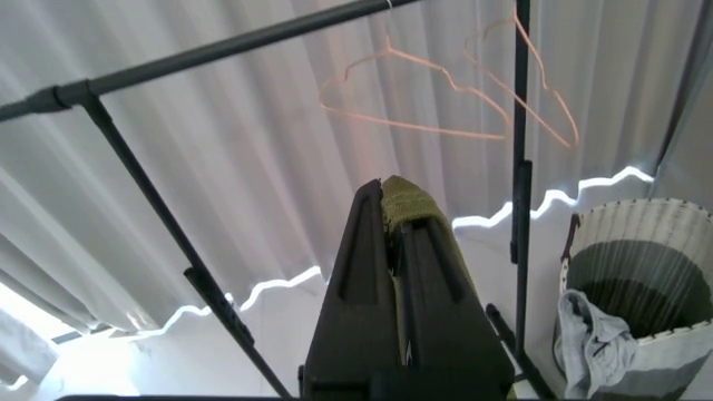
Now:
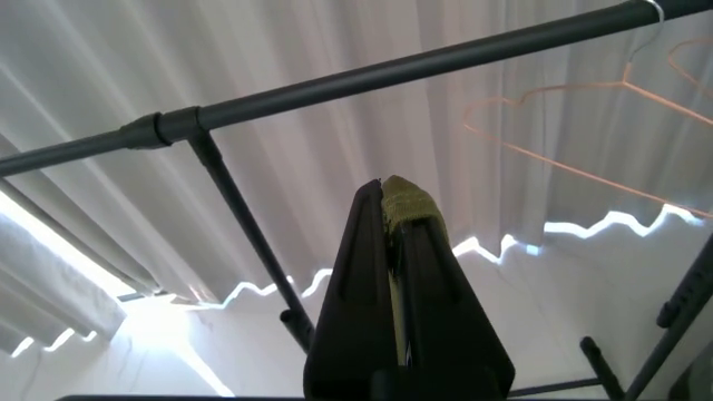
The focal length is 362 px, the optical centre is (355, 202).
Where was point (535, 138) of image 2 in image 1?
[424, 139]
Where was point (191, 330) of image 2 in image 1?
[131, 363]
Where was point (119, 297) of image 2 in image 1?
[54, 339]
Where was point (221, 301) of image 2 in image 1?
[160, 326]
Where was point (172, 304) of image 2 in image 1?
[110, 338]
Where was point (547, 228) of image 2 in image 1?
[456, 223]
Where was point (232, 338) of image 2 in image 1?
[171, 359]
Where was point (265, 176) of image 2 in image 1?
[193, 192]
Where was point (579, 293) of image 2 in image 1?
[486, 272]
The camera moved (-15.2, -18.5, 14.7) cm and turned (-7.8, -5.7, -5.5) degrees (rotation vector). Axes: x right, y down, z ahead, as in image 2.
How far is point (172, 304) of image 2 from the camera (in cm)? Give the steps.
Same point in image 1: (110, 338)
Lens distortion: small
Without the rotation = (110, 338) rotated by (7.8, 5.7, 5.5) degrees = (158, 258)
Shift in y = 258 - 304 = -46 px
Pixels from centre = 258 - 202 = 56 px
Depth = (focal length · move down - pixels from centre · move ahead) / shift = (362 · (-18.5) - 56 · 14.7) / (-46) = (-6697 - 823.2) / (-46) = -7520.2 / (-46) = 163.5 cm
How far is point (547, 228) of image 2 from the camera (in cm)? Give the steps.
Same point in image 1: (456, 223)
Lens distortion: small
Without the rotation = (456, 223) rotated by (7.8, 5.7, 5.5) degrees = (496, 185)
Shift in x = 496 - 547 = -51 px
Pixels from centre = 496 - 355 = 141 px
Depth = (focal length · move right - pixels from centre · move ahead) / shift = (362 · (-15.2) - 141 · 14.7) / (-51) = (-5502.4 - 2072.7) / (-51) = -7575.1 / (-51) = 148.5 cm
